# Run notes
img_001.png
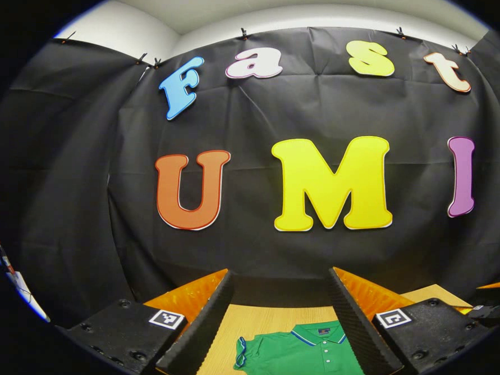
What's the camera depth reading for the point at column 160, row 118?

558 mm

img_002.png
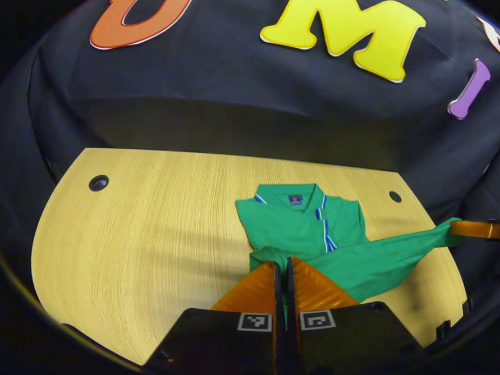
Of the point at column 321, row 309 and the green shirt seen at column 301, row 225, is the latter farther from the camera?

yes

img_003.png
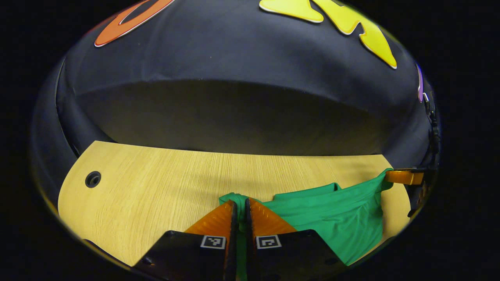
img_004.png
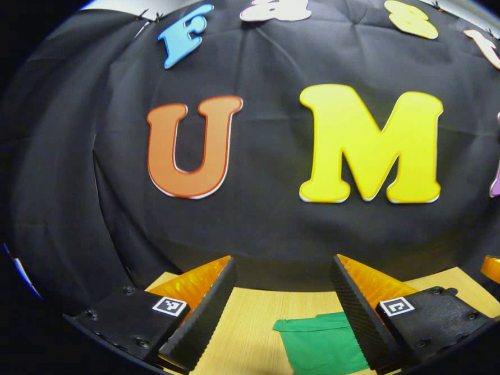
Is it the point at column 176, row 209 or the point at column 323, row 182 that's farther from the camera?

the point at column 176, row 209

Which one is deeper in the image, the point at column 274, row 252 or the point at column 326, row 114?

the point at column 274, row 252

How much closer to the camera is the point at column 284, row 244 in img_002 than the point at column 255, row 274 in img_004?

83 mm

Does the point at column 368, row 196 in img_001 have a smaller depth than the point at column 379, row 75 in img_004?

no

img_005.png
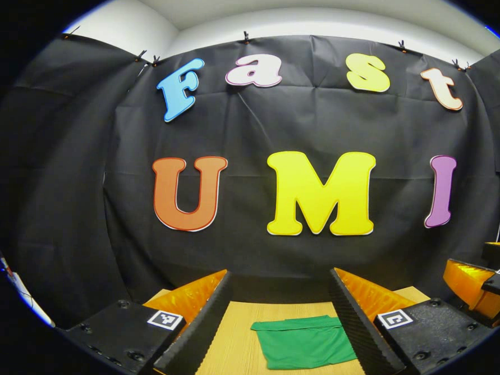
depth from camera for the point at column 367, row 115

274 mm

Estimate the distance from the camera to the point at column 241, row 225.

319 mm

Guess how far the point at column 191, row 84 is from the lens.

337 mm

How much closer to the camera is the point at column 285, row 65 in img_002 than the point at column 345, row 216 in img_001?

173 mm

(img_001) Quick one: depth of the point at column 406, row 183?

339 mm

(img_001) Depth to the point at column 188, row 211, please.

499 mm

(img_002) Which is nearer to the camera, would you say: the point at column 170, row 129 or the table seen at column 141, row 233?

the table seen at column 141, row 233

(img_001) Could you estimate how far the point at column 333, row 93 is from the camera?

426 mm

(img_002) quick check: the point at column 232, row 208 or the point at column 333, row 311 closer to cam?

the point at column 333, row 311

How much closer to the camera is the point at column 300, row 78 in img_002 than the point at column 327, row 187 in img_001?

179 mm

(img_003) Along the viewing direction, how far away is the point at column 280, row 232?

62 mm

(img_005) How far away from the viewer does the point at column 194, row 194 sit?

337 mm

